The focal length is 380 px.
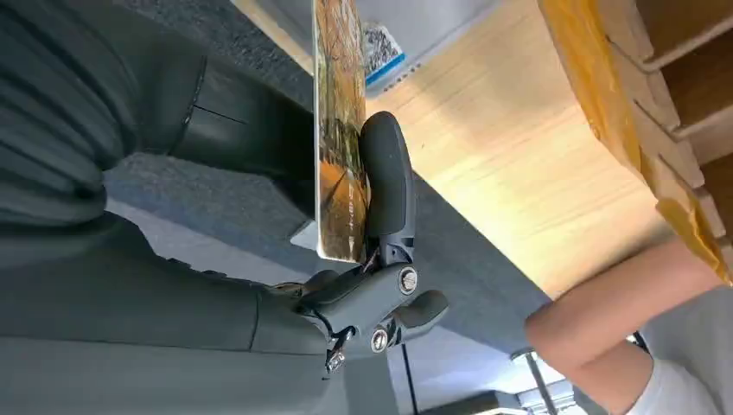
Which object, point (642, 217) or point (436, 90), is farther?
point (642, 217)

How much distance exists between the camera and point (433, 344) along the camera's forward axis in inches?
113.82

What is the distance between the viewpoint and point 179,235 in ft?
4.688

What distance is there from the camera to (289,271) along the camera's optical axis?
1.745 metres

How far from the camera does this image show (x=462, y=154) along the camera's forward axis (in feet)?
0.833

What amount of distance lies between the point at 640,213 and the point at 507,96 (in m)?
0.234

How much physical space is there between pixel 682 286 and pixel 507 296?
7.048 ft

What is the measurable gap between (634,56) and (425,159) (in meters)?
0.149

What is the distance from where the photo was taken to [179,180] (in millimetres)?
1218

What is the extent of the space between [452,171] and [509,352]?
11.975 feet

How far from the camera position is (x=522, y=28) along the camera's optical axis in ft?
0.625

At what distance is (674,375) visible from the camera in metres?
0.486

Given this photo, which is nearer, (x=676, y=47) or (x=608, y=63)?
(x=676, y=47)

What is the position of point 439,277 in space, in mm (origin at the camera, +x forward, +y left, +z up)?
(2042, -394, -371)

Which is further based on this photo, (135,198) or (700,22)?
(135,198)

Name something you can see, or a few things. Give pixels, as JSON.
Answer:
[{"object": "card", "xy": [335, 139]}]

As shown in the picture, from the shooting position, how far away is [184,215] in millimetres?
1350

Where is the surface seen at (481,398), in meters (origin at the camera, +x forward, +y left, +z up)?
(4.504, -1.378, -2.283)
